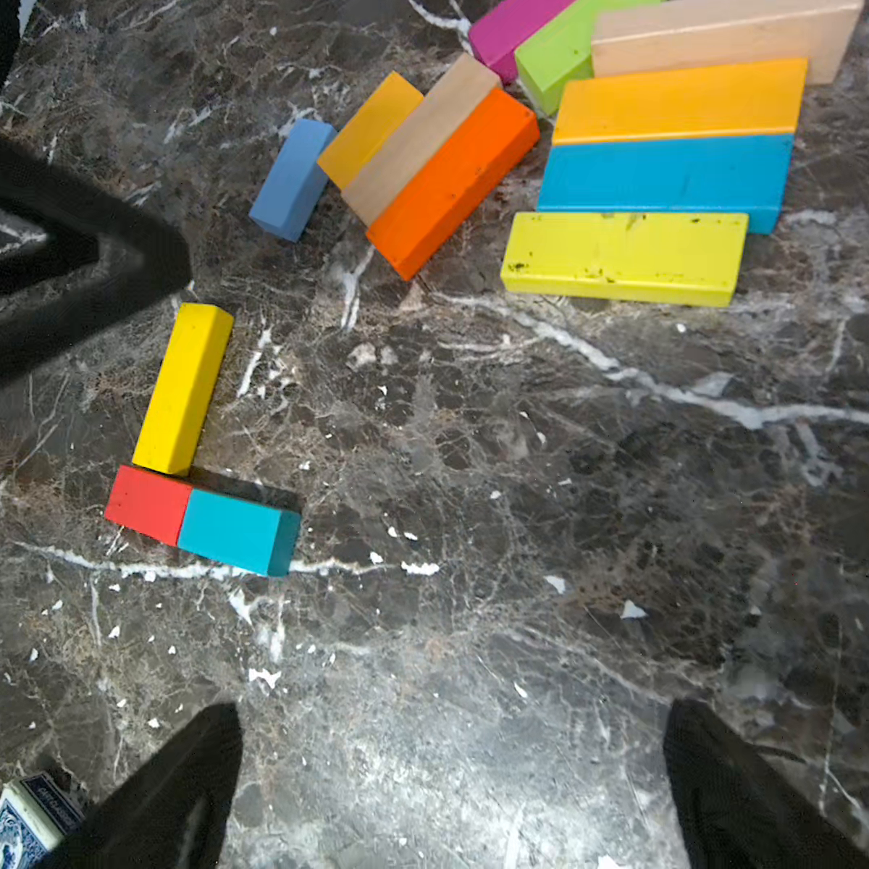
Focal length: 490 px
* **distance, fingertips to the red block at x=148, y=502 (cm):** 23.0
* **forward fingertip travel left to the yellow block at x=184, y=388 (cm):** 19.0
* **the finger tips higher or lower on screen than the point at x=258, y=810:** higher
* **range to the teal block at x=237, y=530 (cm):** 23.4
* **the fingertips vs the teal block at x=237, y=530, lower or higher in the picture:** lower
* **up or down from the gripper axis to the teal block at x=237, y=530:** down
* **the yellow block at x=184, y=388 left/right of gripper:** left
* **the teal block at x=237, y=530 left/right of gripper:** left
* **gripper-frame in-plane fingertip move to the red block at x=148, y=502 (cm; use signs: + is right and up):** -16.0, -5.4
